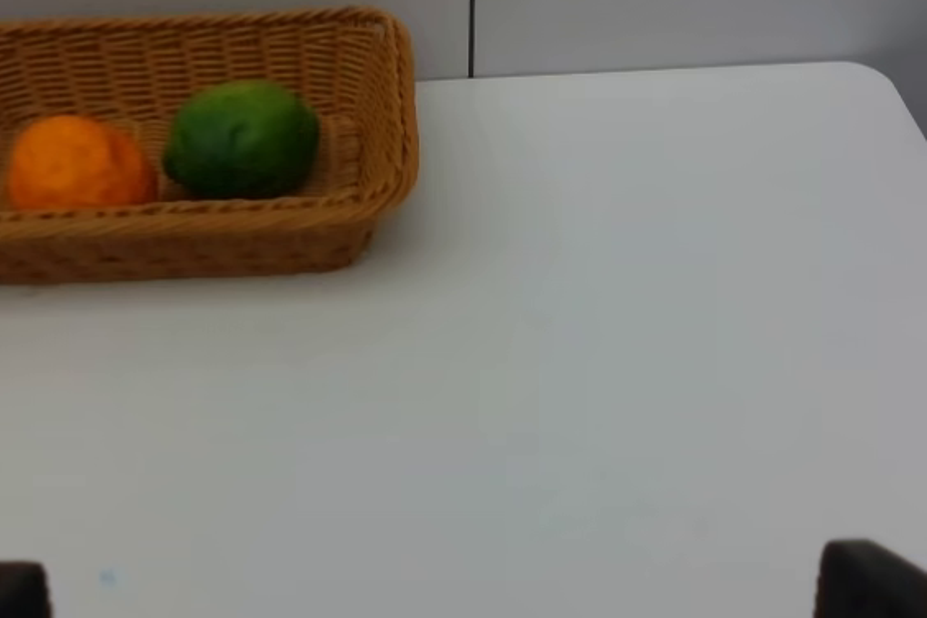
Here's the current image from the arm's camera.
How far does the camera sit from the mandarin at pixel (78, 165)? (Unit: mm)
506
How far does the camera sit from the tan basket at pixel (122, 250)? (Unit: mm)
520
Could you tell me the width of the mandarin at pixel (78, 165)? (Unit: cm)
6.9
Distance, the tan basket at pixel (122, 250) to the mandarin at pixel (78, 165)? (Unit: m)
0.047
